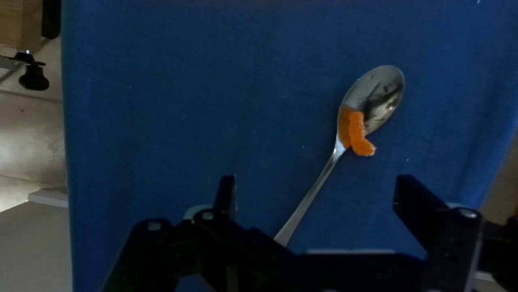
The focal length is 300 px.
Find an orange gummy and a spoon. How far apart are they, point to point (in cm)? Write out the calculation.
Orange gummy: pixel (364, 148), depth ≈ 20.7 cm
Spoon: pixel (374, 93), depth ≈ 20.8 cm
Gap in the image plane ≈ 3.9 cm
Depth gap = 20.8 - 20.7 = 0.1 cm
Distance = √(gap in the image plane² + depth gap²) = √(3.9² + 0.1²) = 3.9 cm
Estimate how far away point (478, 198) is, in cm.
22.3
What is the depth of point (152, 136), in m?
0.21
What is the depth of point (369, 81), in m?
0.21
